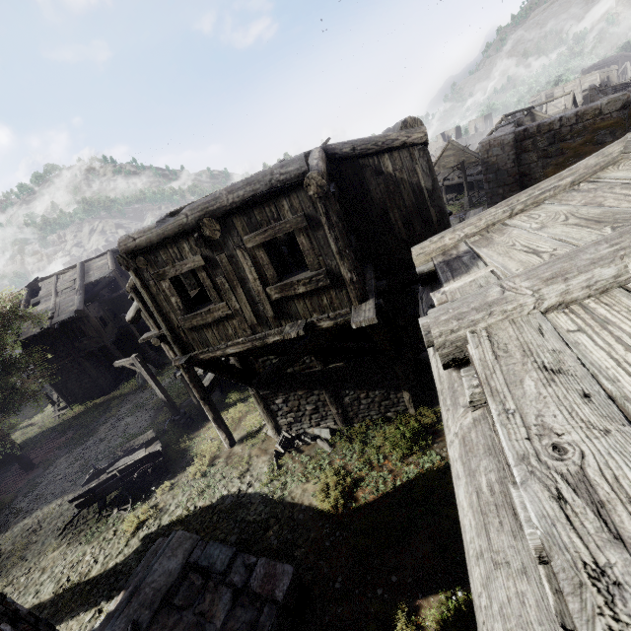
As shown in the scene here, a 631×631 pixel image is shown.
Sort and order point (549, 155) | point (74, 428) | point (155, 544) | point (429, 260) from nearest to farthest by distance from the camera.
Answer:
point (429, 260) → point (155, 544) → point (549, 155) → point (74, 428)

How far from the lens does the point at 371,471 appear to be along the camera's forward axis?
8711 millimetres

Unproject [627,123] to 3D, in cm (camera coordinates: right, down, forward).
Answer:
(1096, -673, 1108)

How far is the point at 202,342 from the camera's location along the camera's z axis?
7.61 meters

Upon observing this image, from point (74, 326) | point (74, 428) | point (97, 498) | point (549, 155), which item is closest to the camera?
point (97, 498)

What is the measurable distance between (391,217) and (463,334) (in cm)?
656

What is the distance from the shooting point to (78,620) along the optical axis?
8117 millimetres

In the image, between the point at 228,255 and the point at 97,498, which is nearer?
the point at 228,255

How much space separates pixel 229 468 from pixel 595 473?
12.1m

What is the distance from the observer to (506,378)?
1.50 meters

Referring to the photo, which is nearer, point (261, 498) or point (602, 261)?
point (602, 261)

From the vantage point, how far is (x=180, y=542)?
740 cm

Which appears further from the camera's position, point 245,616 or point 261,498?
point 261,498

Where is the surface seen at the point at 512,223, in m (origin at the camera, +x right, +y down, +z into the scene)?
(2.12, -1.00, 3.41)

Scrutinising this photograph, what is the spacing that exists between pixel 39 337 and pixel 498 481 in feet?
98.7

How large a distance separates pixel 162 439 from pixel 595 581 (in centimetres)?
1669

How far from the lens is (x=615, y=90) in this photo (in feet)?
142

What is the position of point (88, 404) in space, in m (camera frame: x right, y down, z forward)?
(-17.69, 6.95, 24.56)

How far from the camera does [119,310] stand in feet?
92.7

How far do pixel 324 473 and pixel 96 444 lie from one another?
1575 cm

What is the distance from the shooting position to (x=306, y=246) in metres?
6.21

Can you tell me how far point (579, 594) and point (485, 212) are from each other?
3.78 m

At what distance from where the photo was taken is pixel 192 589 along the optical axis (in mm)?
6406
